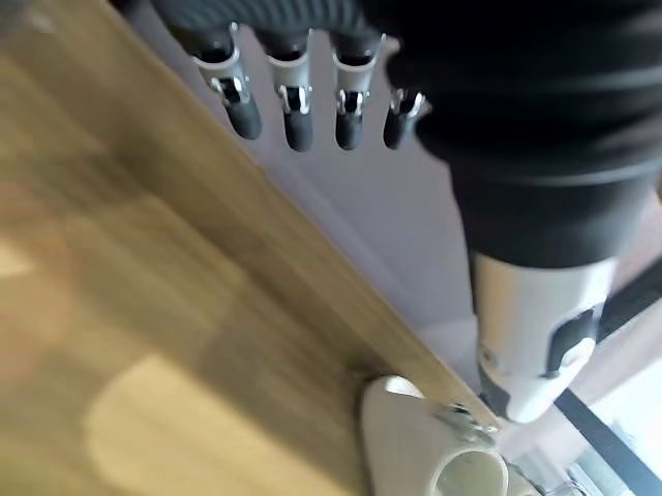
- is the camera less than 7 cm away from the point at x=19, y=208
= Nope.
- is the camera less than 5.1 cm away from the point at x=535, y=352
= Nope.
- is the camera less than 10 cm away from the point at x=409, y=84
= Yep.
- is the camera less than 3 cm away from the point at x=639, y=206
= Nope.
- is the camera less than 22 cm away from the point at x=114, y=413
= Yep.
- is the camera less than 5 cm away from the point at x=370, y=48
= Nope.
